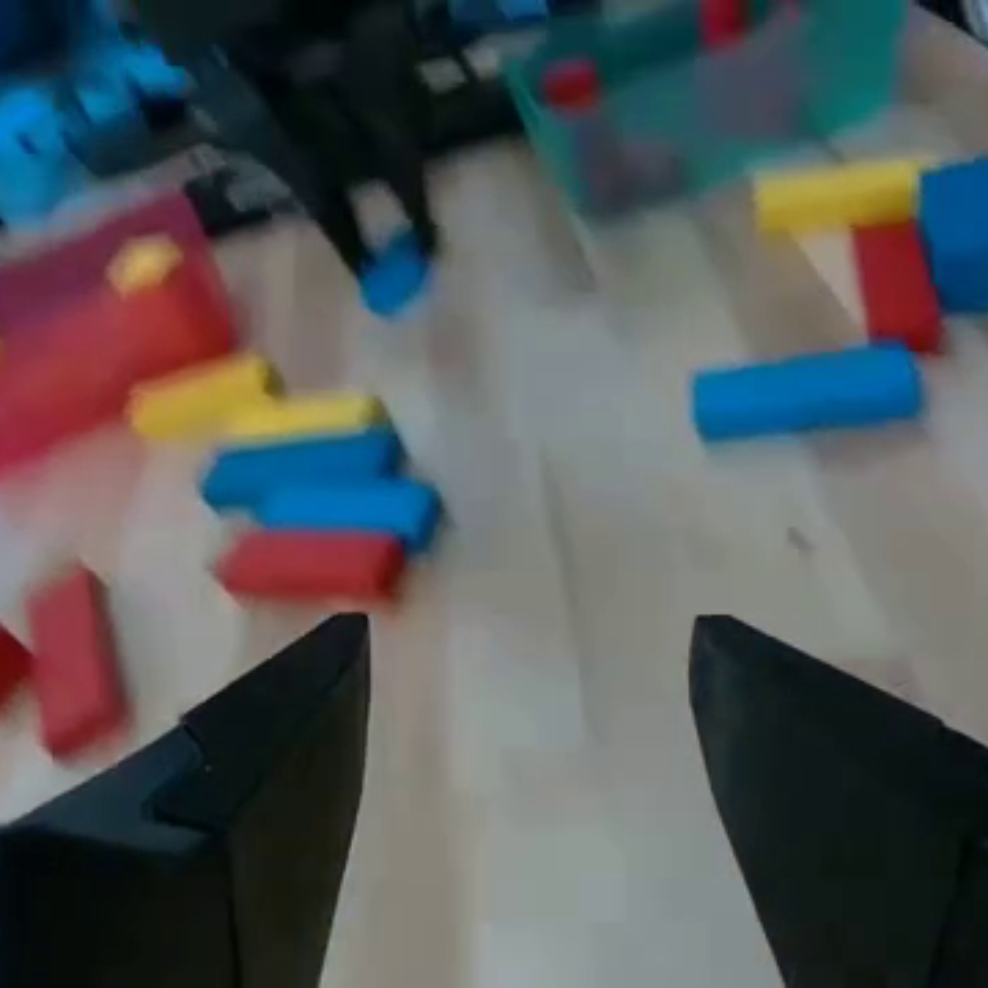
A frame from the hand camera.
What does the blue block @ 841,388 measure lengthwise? About 0.075 m.
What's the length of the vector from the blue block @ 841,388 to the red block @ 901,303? About 0.049 m.
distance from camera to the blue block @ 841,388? About 0.305 m.
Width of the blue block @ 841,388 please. About 0.026 m.
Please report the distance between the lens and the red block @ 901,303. About 0.324 m.
